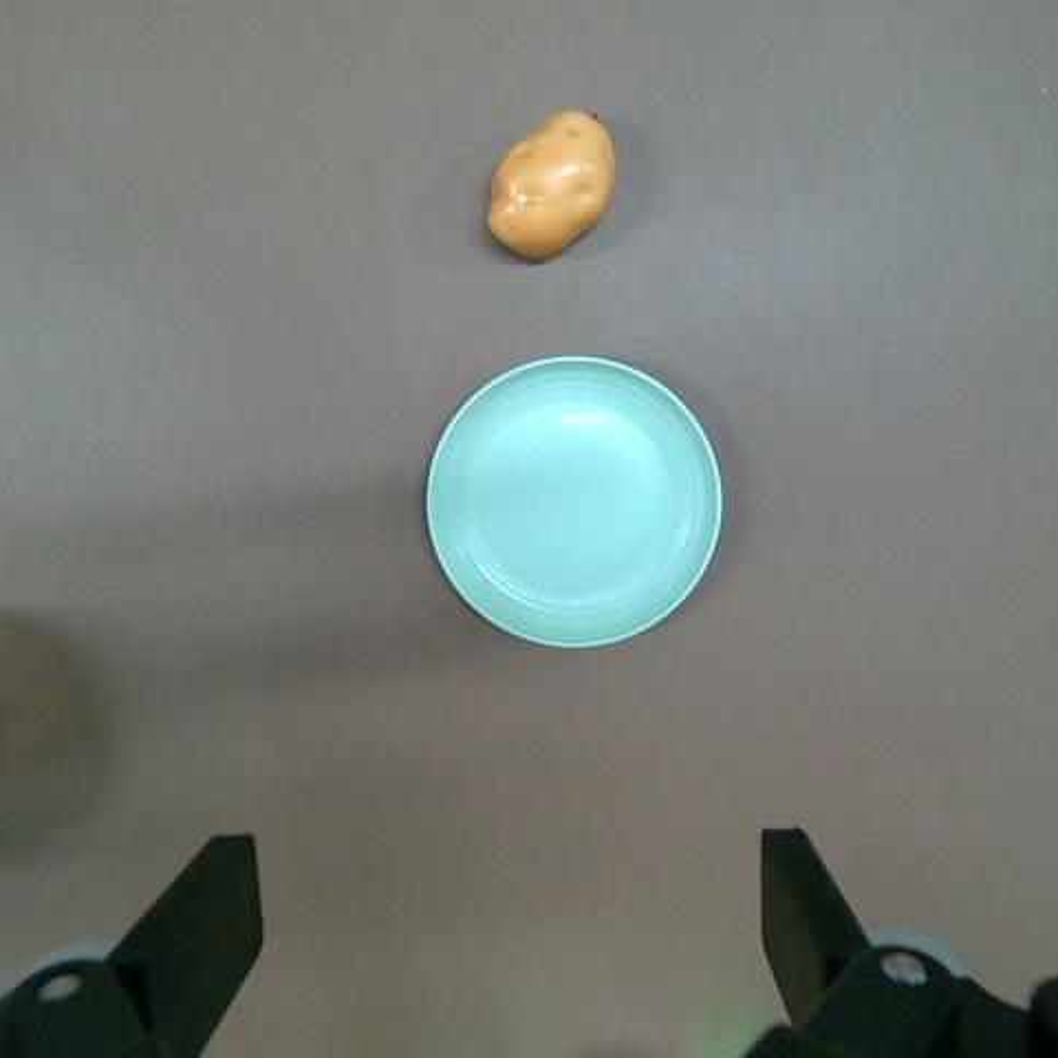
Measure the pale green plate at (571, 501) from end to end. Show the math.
Physical size: about 20.1 cm
Edge pixels: (426, 502), (724, 502)
Size in the image = 724 - 426 = 298 px
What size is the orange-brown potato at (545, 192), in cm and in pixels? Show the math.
Physical size: about 9.2 cm
Edge pixels: (498, 240), (607, 131)
Size in the image = sqrt((607 - 498)^2 + (240 - 131)^2) = 154 px
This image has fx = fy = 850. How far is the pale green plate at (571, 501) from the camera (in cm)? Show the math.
Distance from the camera = focal length * physical size / size in the image = 850 * 20.1 / 298 = 57.3 cm
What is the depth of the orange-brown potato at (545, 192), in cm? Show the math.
Distance from the camera = focal length * physical size / size in the image = 850 * 9.2 / 154 = 50.8 cm
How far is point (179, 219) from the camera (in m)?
0.562
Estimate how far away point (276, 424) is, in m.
0.587
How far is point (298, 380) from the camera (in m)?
0.581
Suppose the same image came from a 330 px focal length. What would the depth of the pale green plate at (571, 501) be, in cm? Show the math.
Distance from the camera = focal length * physical size / size in the image = 330 * 20.1 / 298 = 22.3 cm
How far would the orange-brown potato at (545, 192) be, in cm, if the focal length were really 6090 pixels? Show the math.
Distance from the camera = focal length * physical size / size in the image = 6090 * 9.2 / 154 = 363.8 cm
